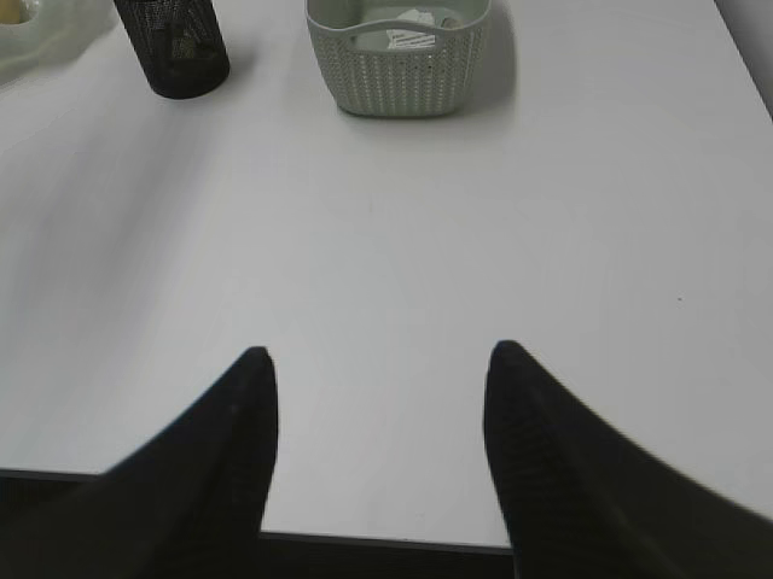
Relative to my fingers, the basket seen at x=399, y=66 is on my right.
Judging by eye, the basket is 47 centimetres from the camera.
